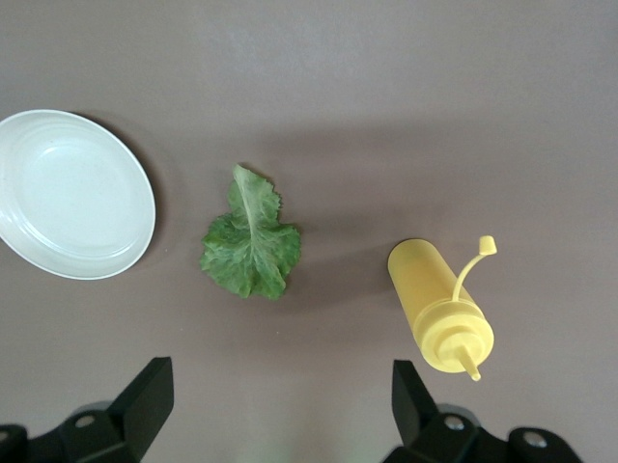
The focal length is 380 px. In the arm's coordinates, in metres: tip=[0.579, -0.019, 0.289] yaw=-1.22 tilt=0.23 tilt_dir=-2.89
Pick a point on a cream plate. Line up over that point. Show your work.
Cream plate: pixel (78, 200)
Spot straight below the gripper: (305, 200)
Error right in the picture ≈ -0.269 m
Error up in the picture ≈ 0.004 m
Picture right, in the arm's axes = (cos(yaw), sin(yaw)) = (cos(-1.22), sin(-1.22)) = (0.344, -0.939)
Picture up, in the arm's axes = (-sin(yaw), cos(yaw)) = (0.939, 0.344)
Move = error right × picture right + error up × picture up = -0.269 × (0.344, -0.939) + 0.004 × (0.939, 0.344) = (-0.089, 0.254) m
Target = tip + move = (0.579, -0.019) + (-0.089, 0.254) = (0.490, 0.235) m
Length of the move = √((-0.089)² + 0.254²) = 0.269 m
Lined up before moving (within 0.02 m)? 0.269 ≥ 0.02, so no
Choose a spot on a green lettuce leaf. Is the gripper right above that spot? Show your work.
Green lettuce leaf: pixel (252, 251)
Spot straight below the gripper: (305, 200)
Error right in the picture ≈ -0.063 m
Error up in the picture ≈ -0.059 m
Picture right, in the arm's axes = (cos(yaw), sin(yaw)) = (cos(-1.22), sin(-1.22)) = (0.344, -0.939)
Picture up, in the arm's axes = (-sin(yaw), cos(yaw)) = (0.939, 0.344)
Move = error right × picture right + error up × picture up = -0.063 × (0.344, -0.939) + (-0.059) × (0.939, 0.344) = (-0.077, 0.039) m
Target = tip + move = (0.579, -0.019) + (-0.077, 0.039) = (0.502, 0.020) m
Length of the move = √((-0.077)² + 0.039²) = 0.086 m
Lined up (within 0.02 m)? 0.086 ≥ 0.02, so no
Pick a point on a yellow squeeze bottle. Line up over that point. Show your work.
Yellow squeeze bottle: pixel (454, 335)
Spot straight below the gripper: (305, 200)
Error right in the picture ≈ 0.125 m
Error up in the picture ≈ -0.070 m
Picture right, in the arm's axes = (cos(yaw), sin(yaw)) = (cos(-1.22), sin(-1.22)) = (0.344, -0.939)
Picture up, in the arm's axes = (-sin(yaw), cos(yaw)) = (0.939, 0.344)
Move = error right × picture right + error up × picture up = 0.125 × (0.344, -0.939) + (-0.070) × (0.939, 0.344) = (-0.023, -0.141) m
Target = tip + move = (0.579, -0.019) + (-0.023, -0.141) = (0.556, -0.160) m
Length of the move = √((-0.023)² + (-0.141)²) = 0.143 m
Lined up before moving (within 0.02 m)? 0.143 ≥ 0.02, so no
